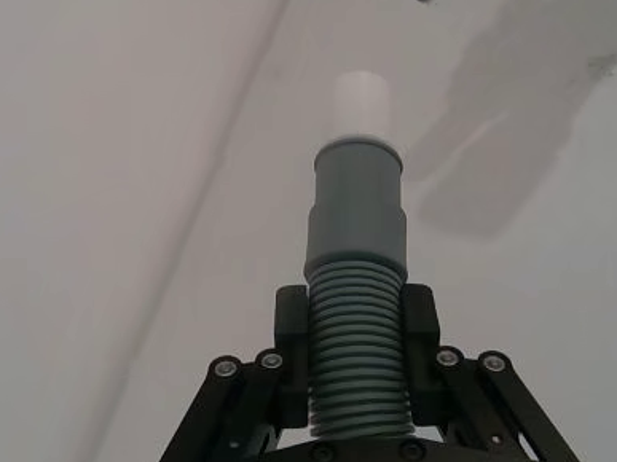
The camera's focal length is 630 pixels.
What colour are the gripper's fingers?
Black
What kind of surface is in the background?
A plain, pale surface
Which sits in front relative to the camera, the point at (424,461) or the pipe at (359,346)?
the point at (424,461)
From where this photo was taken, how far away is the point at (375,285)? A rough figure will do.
around 15 cm
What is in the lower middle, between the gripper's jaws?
It is a ribbed, flexible hose with a smooth end fitting.
